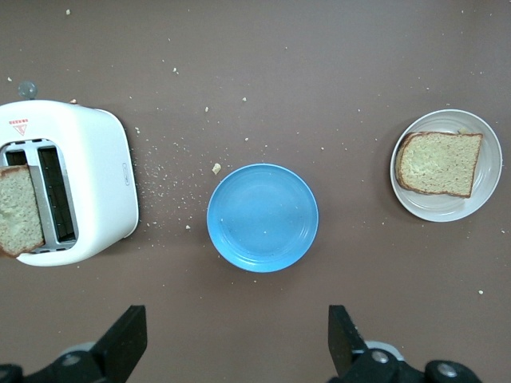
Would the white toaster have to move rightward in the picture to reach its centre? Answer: yes
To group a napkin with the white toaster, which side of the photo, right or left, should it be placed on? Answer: left
